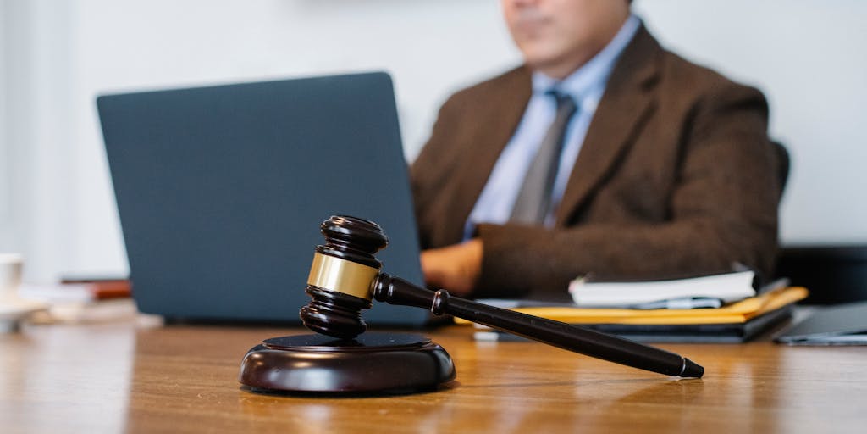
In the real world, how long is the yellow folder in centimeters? about 30.2 centimeters
